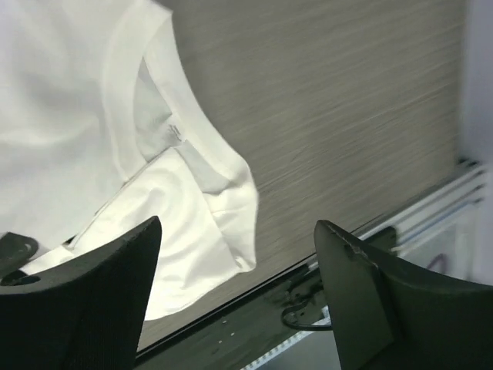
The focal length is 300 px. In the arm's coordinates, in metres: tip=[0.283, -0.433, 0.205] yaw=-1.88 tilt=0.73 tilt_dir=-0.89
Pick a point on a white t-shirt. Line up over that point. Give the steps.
White t-shirt: pixel (110, 144)
Where the gripper would land: (164, 161)
Gap right in the picture ≈ -0.046 m
Gap up in the picture ≈ 0.020 m
Picture right, in the arm's axes = (cos(yaw), sin(yaw)) = (cos(-1.88), sin(-1.88)) = (-0.304, -0.953)
Picture up, in the arm's axes = (-sin(yaw), cos(yaw)) = (0.953, -0.304)
Move = gap right × picture right + gap up × picture up = -0.046 × (-0.304, -0.953) + 0.020 × (0.953, -0.304) = (0.033, 0.038) m
Goal = tip + move = (0.283, -0.433) + (0.033, 0.038) = (0.316, -0.395) m
Length of the move = √(0.033² + 0.038²) = 0.050 m
Lined up already (within 0.02 m)? 0.050 ≥ 0.02, so no
